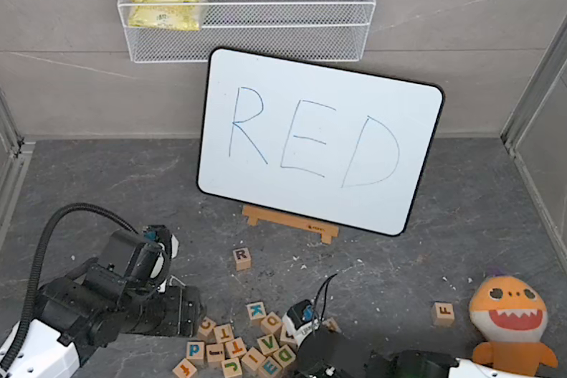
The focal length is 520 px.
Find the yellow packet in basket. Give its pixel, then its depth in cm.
(165, 4), 88.8 cm
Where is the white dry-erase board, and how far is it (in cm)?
(284, 135), 98.1 cm
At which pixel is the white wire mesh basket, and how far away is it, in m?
(176, 12), 0.888 m
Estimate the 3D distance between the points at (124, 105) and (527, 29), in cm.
86.0
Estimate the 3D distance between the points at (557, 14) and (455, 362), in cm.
80.5
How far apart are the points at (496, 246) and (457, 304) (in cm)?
17.9
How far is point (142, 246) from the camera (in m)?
0.602
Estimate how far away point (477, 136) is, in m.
1.251
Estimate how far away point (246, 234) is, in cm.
106.0
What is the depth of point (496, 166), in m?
1.189
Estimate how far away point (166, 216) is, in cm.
109.9
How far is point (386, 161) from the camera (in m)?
0.948
